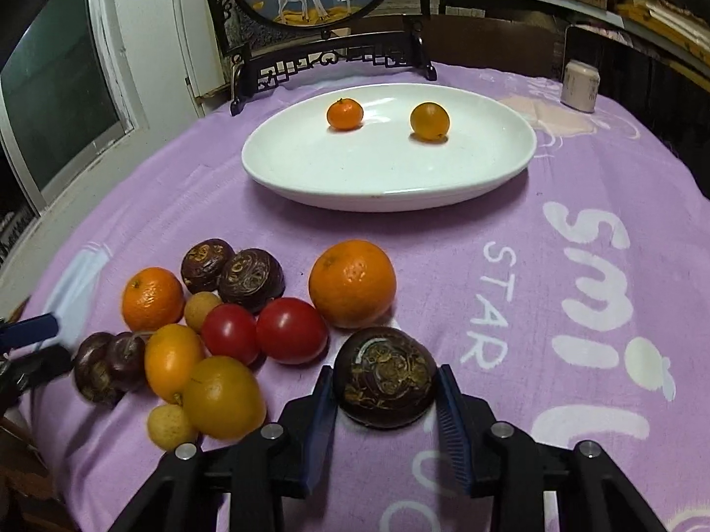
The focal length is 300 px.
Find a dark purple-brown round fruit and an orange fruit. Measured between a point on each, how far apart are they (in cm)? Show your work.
Dark purple-brown round fruit: at (382, 374), depth ≈ 10.5 cm
Orange fruit: at (353, 279), depth ≈ 12.2 cm
Offset across the image ≈ 3.7 cm
Depth offset = 12.2 - 10.5 = 1.7 cm
Straight-line distance = sqrt(offset across the image^2 + depth offset^2) = sqrt(3.7^2 + 1.7^2) = 4.1 cm
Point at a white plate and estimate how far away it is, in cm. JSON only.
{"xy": [369, 168], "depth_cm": 22.4}
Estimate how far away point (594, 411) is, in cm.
10.8
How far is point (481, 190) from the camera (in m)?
0.168
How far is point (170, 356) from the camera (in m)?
0.109
